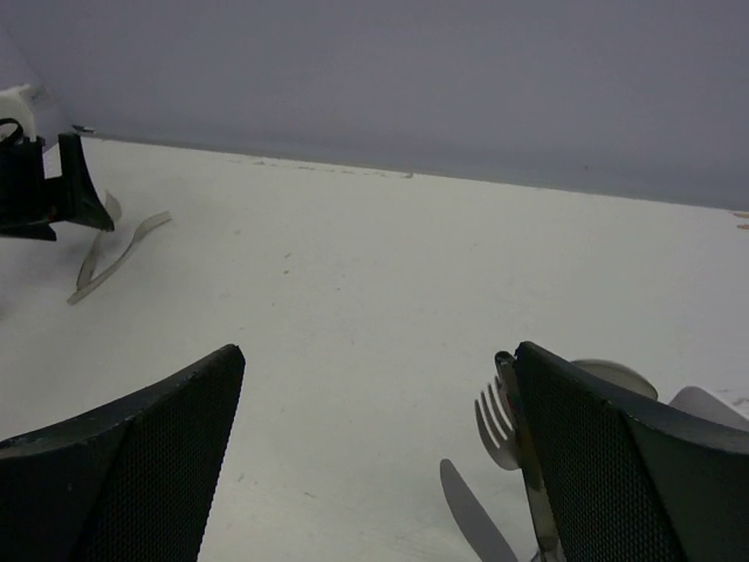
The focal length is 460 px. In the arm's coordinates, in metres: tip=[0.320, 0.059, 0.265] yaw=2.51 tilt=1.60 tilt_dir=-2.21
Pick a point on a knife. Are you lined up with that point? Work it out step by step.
Knife: at (476, 527)
Spot straight below the gripper: (428, 538)
Gap right in the image: about 0.032 m
Gap up in the image: about -0.019 m, ignoring height (the point only appears above the landing spot because of the viewpoint)
Image right, in the arm's axes = (cos(yaw), sin(yaw)) = (cos(2.51), sin(2.51)) = (-0.807, 0.590)
Image up, in the arm's axes = (-sin(yaw), cos(yaw)) = (-0.590, -0.807)
Move = gap right * image right + gap up * image up = 0.032 * (-0.807, 0.590) + (-0.019) * (-0.590, -0.807) = (-0.015, 0.034) m
Target = tip + move = (0.320, 0.059) + (-0.015, 0.034) = (0.305, 0.093) m
Distance to move = sqrt((-0.015)^2 + 0.034^2) = 0.037 m
Lined up (within 0.02 m)? 0.037 >= 0.02, so no
